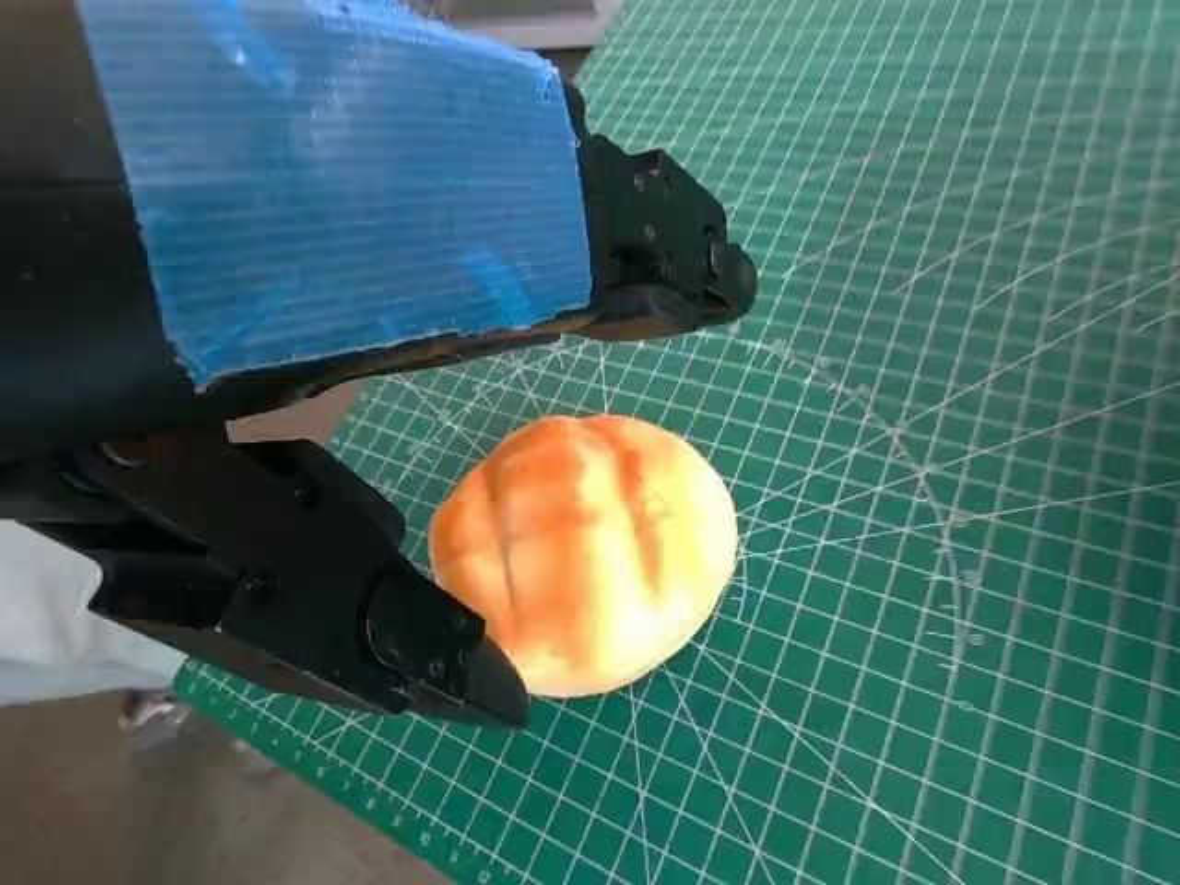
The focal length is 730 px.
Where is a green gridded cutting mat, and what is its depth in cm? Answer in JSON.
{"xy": [961, 277], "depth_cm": 22.3}
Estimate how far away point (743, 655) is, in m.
0.186
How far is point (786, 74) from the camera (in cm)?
29.3
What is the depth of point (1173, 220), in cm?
21.3
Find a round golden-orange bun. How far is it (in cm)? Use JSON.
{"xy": [589, 550], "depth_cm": 16.3}
